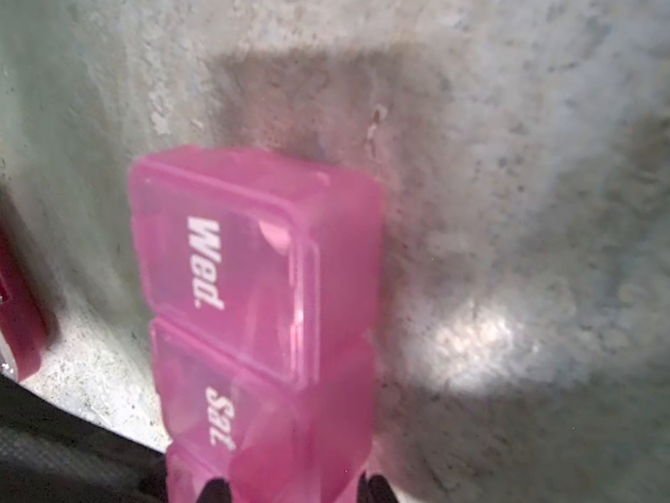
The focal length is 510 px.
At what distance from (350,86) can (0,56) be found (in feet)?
0.382

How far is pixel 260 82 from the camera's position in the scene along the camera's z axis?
9.1cm

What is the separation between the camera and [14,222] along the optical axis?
0.161 meters

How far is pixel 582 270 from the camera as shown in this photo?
7.5 cm

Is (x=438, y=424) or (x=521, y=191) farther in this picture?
(x=438, y=424)

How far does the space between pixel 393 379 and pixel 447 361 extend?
0.039 feet

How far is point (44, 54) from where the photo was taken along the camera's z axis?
12.3 cm

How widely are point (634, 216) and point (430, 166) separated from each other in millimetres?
27

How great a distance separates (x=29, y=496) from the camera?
0.087m

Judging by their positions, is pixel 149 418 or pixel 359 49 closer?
pixel 359 49

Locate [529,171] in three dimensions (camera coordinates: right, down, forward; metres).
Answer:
(0.026, -0.011, 0.074)

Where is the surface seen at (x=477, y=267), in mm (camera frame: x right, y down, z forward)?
(21, 2, 82)

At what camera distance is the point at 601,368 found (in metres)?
0.078

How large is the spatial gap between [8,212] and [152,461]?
102mm

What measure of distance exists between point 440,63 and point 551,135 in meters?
0.018

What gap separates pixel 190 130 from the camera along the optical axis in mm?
104

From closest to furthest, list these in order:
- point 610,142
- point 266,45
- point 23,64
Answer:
point 610,142
point 266,45
point 23,64

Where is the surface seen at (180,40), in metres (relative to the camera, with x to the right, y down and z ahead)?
(-0.031, -0.040, 0.098)

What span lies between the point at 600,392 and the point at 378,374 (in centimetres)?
3.6

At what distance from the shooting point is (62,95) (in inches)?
4.91

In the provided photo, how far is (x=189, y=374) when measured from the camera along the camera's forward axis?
96mm

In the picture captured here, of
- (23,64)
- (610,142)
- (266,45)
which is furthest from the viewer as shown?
(23,64)

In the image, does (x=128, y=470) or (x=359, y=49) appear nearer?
(x=359, y=49)
